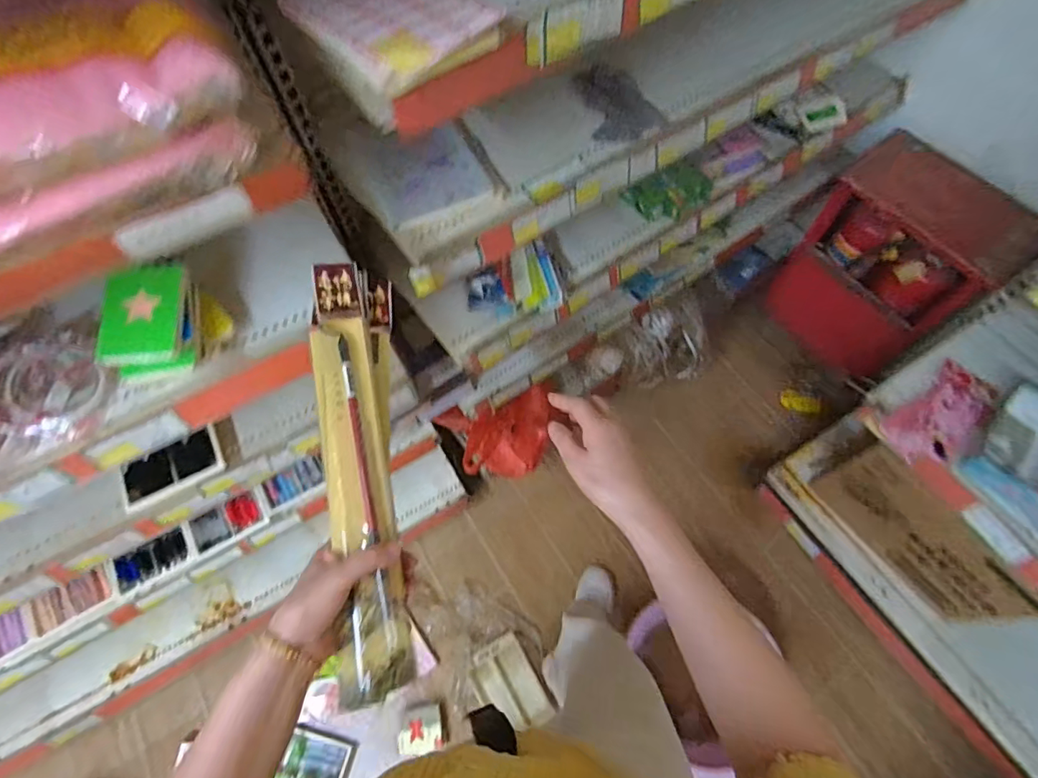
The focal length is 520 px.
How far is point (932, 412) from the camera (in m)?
0.934
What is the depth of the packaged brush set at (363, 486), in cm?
46.6
